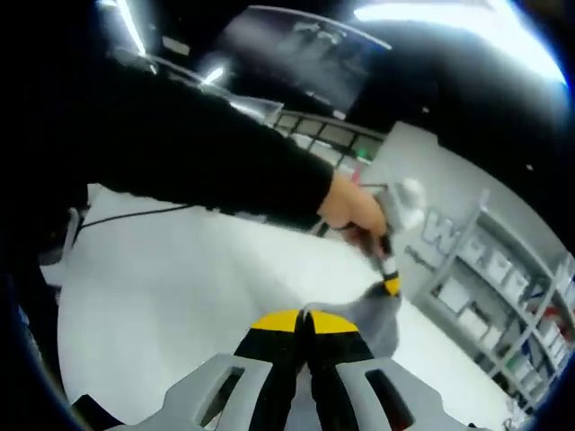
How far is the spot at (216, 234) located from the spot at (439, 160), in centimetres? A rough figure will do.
about 303 centimetres
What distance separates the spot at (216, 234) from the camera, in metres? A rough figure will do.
about 0.44 metres
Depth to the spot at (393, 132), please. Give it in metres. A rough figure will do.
about 2.58 metres
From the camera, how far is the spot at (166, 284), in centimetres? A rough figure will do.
about 23 centimetres
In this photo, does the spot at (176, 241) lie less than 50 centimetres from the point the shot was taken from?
yes
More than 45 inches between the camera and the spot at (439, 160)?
yes
